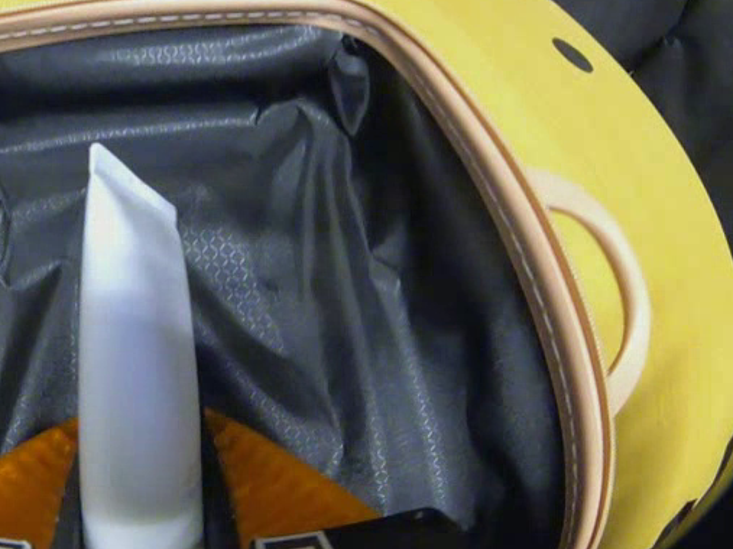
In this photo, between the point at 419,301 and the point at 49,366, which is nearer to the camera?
the point at 49,366

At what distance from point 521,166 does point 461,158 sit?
0.023m

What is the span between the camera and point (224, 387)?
14.1 cm

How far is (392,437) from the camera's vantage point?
0.525 feet

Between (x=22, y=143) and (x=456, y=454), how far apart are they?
21.5 centimetres

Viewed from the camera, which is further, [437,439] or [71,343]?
[437,439]

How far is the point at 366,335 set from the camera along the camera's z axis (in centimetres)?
17.1

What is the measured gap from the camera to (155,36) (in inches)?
5.21

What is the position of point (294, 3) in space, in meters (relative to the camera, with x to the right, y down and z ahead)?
(-0.017, -0.119, 0.152)

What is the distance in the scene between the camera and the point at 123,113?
0.152 m

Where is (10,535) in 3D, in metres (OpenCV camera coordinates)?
(-0.060, 0.064, 0.058)

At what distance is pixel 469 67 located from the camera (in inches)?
12.07

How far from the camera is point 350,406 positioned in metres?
0.160

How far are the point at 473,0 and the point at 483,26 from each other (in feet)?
0.182

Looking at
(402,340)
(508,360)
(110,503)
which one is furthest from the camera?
(402,340)

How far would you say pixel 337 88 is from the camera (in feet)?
0.624

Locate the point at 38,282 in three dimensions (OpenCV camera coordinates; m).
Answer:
(-0.106, 0.005, 0.122)

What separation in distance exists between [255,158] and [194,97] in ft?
0.126

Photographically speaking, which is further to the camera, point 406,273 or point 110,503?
point 406,273

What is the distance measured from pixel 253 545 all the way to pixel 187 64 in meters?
0.173

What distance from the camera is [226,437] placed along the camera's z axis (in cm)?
12.1

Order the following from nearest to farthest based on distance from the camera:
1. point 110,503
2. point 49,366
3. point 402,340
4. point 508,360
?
1. point 110,503
2. point 49,366
3. point 508,360
4. point 402,340

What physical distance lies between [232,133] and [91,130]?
0.196ft
